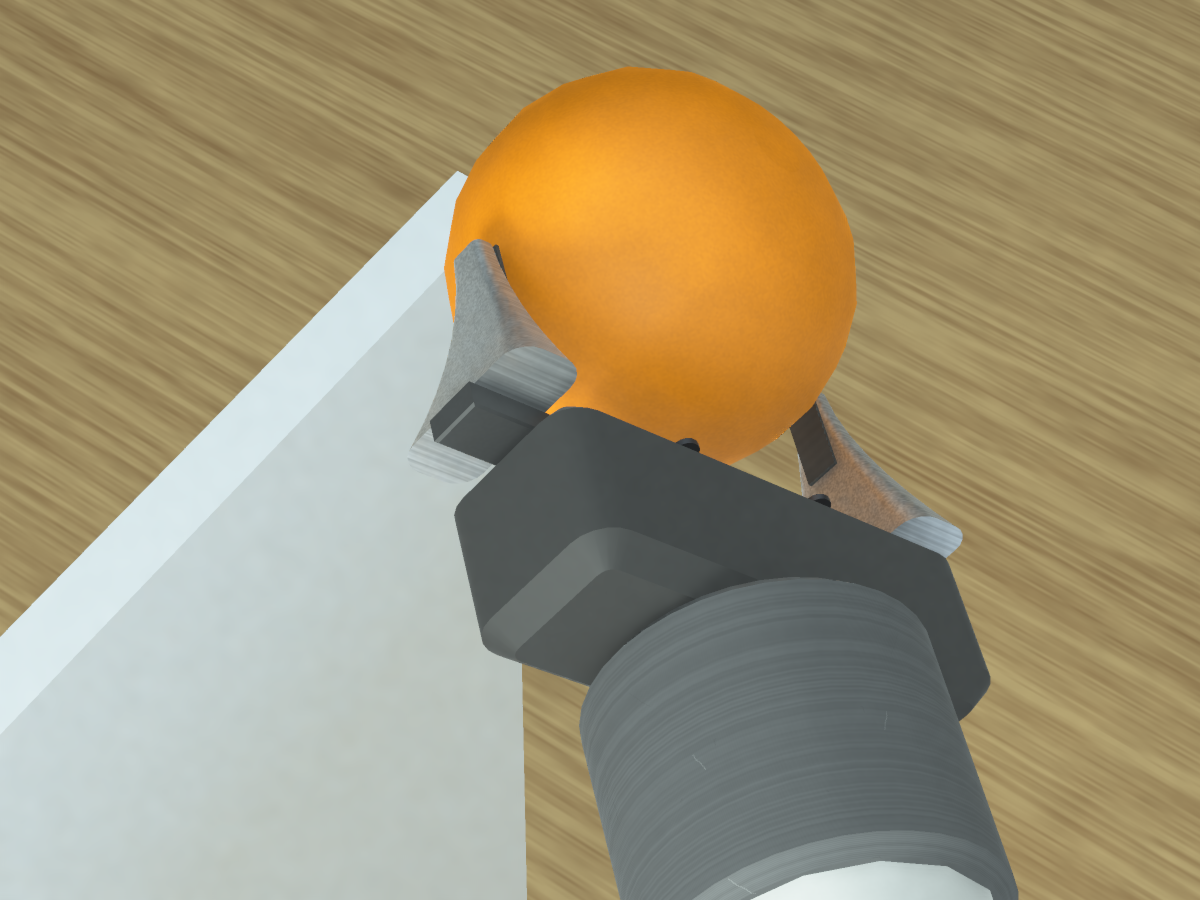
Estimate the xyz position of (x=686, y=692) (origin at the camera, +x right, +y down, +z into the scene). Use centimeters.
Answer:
(1.4, 4.1, 47.7)

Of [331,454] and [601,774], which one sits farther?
[331,454]

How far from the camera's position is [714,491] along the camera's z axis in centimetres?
50.8

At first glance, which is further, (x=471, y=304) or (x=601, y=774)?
(x=471, y=304)

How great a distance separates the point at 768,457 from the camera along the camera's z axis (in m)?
1.76

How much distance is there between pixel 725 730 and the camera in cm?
46.9

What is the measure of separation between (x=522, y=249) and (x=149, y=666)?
0.944ft

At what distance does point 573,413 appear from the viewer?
0.50 metres

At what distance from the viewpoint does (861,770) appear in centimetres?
46.1

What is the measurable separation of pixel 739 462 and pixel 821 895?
1.31 meters

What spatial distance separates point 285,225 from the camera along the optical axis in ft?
6.12

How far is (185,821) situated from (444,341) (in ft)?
0.54

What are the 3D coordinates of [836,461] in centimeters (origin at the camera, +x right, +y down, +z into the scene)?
(4.8, 0.2, 57.9)

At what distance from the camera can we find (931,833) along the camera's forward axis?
18.00 inches

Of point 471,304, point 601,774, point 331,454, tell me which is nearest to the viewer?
point 601,774

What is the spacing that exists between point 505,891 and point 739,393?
66.0 cm

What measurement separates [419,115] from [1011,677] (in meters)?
0.57

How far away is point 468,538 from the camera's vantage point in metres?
0.50

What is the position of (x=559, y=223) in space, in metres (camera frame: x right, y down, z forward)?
(-0.008, -0.043, 0.538)

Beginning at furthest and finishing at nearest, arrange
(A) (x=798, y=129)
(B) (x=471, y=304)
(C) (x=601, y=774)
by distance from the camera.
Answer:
(A) (x=798, y=129) → (B) (x=471, y=304) → (C) (x=601, y=774)

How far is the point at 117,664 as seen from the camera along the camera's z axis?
2.533ft

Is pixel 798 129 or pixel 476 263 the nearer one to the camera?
pixel 476 263

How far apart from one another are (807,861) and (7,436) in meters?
1.37
